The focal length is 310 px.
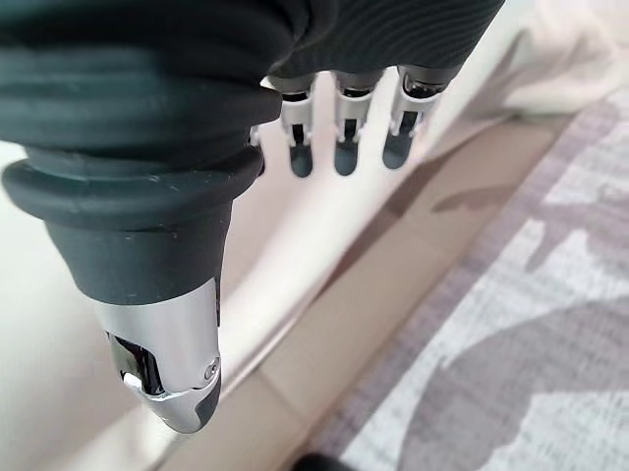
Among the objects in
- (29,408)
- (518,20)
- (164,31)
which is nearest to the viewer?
(164,31)

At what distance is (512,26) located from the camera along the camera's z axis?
328 mm

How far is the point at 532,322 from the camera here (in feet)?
1.721

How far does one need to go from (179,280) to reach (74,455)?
0.266 meters

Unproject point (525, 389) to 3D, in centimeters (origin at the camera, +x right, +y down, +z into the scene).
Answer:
(34.7, 21.5, 48.1)

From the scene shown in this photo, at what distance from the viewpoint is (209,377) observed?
7.3cm

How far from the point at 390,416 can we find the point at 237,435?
0.293 metres

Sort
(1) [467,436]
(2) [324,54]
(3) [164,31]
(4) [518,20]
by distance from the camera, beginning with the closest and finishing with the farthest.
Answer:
(3) [164,31], (2) [324,54], (4) [518,20], (1) [467,436]

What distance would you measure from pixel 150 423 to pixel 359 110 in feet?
0.921

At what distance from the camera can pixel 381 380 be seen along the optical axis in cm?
50.9

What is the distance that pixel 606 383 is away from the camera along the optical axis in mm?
469

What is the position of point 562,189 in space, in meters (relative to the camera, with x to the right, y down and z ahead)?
(0.530, -0.122, 0.630)

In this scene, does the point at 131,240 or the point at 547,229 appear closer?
the point at 131,240

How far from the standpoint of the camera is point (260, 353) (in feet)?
1.002

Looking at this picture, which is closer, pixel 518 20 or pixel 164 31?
pixel 164 31

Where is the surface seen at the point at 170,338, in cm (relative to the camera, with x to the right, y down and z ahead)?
(-2.5, 1.7, 6.1)

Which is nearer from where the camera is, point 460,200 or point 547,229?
point 460,200

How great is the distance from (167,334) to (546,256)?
700 mm

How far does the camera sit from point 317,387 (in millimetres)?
308

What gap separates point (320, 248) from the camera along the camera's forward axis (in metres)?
0.298

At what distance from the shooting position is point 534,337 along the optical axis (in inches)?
20.24

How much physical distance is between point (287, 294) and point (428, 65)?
0.739 feet
